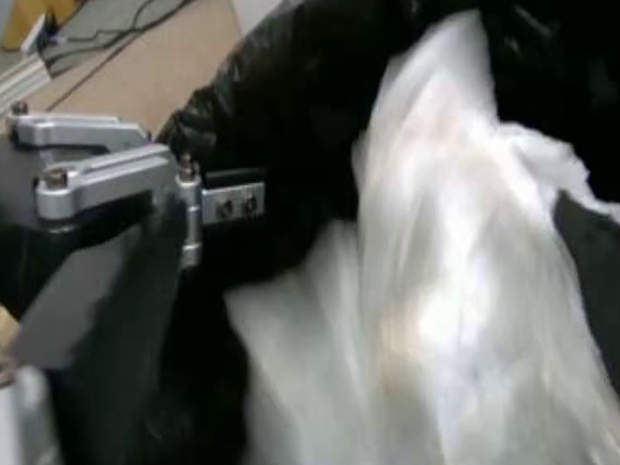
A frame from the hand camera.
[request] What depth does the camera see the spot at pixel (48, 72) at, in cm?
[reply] Roughly 149 centimetres.
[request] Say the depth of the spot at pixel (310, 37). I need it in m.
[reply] The spot at pixel (310, 37) sits about 0.19 metres away.
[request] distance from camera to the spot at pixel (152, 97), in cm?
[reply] 125 centimetres or so.
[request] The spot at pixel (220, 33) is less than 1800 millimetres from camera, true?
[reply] Yes.
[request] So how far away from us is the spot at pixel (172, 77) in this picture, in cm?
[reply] Estimated at 128 centimetres.
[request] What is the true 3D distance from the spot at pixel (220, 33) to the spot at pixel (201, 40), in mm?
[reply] roughly 52 millimetres
